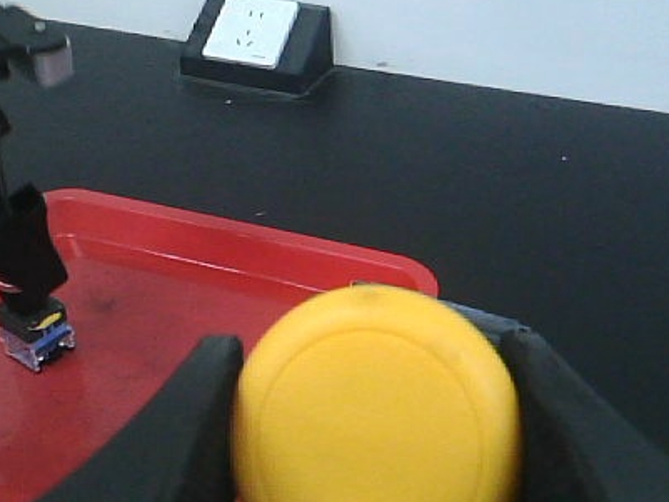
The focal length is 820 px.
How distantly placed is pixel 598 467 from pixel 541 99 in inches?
31.74

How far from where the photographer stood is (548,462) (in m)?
0.095

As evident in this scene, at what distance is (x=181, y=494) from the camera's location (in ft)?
0.284

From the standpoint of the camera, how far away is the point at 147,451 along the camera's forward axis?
88 mm

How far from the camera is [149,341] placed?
0.557 m

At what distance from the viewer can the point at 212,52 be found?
2.879ft

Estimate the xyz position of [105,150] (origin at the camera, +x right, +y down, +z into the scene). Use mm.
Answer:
(-212, -94, 773)

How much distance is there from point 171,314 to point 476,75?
0.458m

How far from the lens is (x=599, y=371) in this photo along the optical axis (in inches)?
20.84

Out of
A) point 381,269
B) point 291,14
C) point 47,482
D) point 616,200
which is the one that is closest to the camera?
point 47,482

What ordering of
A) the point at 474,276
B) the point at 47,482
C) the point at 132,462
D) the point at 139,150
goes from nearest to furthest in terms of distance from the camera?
the point at 132,462, the point at 47,482, the point at 474,276, the point at 139,150

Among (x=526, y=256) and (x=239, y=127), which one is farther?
(x=239, y=127)

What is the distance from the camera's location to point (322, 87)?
2.876 feet

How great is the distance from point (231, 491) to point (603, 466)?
5.0 centimetres

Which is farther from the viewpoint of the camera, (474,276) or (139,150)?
(139,150)

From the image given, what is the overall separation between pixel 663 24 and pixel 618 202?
20.9 centimetres

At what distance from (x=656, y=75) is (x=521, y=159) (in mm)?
181

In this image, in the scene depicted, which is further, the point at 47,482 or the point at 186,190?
the point at 186,190

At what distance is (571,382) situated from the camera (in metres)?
0.101

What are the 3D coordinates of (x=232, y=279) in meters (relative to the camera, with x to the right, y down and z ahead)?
(-0.074, 0.020, 0.608)

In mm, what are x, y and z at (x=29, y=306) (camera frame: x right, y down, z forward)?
(-184, 33, 513)

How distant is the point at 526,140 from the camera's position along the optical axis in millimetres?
775

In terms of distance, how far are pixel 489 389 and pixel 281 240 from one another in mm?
497
